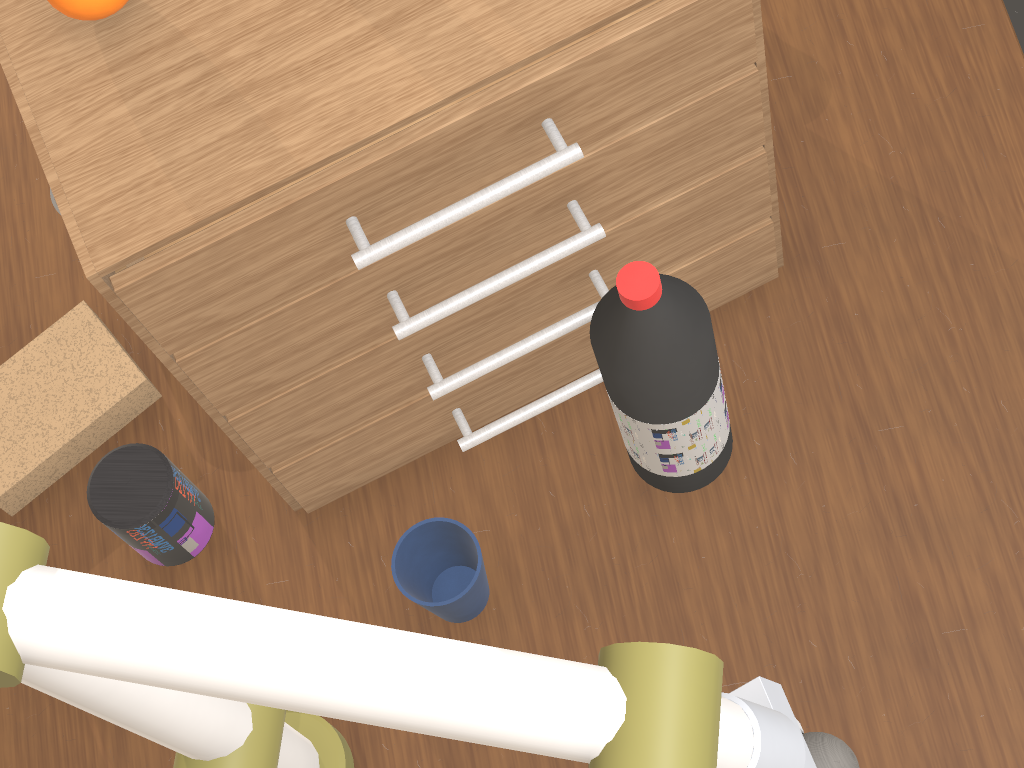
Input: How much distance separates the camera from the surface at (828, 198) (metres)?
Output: 1.56 metres
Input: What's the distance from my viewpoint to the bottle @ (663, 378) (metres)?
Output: 1.27 metres
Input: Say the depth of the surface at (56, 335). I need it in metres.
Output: 1.60 metres
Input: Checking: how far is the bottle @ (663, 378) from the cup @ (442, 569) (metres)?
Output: 0.32 metres
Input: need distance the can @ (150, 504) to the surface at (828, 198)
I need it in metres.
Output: 0.63 metres
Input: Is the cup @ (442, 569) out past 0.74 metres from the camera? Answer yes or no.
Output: Yes
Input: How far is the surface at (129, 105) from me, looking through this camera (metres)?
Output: 1.17 metres
